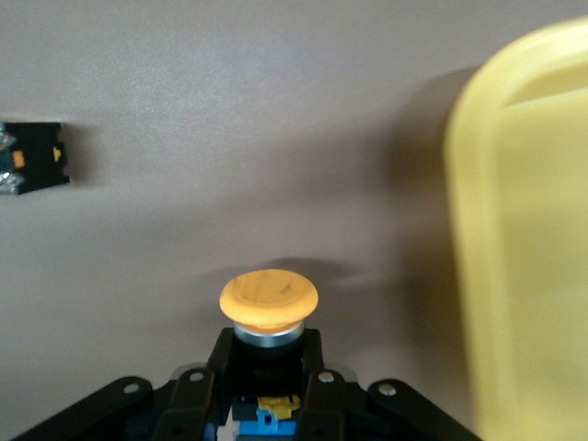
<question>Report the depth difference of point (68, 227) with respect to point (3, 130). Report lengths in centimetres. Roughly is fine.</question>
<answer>My estimate is 4 cm.</answer>
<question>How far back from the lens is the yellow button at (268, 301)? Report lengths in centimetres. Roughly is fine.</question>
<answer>Approximately 14 cm.</answer>
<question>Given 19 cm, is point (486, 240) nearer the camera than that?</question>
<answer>Yes</answer>
